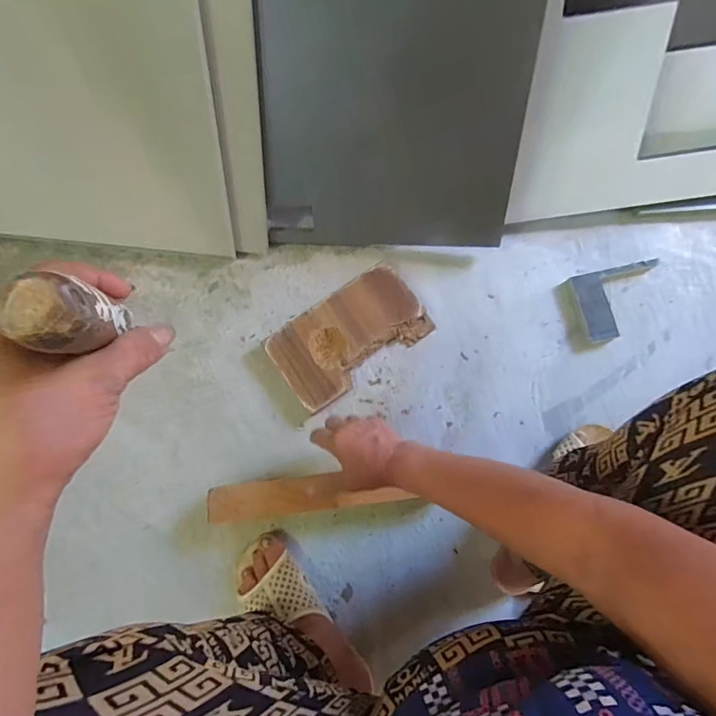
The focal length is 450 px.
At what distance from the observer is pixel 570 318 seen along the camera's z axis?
645 millimetres

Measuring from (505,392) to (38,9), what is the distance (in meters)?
0.751

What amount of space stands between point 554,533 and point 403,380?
1.155 feet

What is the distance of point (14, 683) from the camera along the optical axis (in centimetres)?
19.5

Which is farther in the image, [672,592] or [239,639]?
[239,639]

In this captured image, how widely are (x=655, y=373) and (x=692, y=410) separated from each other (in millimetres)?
368

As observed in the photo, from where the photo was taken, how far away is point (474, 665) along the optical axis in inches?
11.92

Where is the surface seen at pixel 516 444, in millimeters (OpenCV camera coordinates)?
(220, 119, 622)

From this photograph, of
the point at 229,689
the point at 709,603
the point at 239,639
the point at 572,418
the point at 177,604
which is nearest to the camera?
the point at 709,603

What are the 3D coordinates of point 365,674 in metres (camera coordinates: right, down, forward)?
(0.008, 0.368, 0.524)

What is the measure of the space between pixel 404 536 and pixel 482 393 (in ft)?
0.731

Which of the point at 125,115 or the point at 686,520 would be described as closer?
the point at 686,520

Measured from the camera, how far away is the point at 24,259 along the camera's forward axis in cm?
69.0

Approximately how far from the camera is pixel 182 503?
2.006 feet

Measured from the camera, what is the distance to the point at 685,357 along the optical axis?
0.647 m

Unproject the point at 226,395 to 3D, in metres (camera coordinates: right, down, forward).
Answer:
(-0.188, 0.053, 0.640)

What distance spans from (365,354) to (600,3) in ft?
1.604

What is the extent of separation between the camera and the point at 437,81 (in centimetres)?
63.8

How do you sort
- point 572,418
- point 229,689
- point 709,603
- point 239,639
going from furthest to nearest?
point 572,418
point 239,639
point 229,689
point 709,603

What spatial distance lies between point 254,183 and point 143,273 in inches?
8.66

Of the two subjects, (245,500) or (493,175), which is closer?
(245,500)

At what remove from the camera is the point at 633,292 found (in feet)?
2.161

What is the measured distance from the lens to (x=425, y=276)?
66.2 centimetres
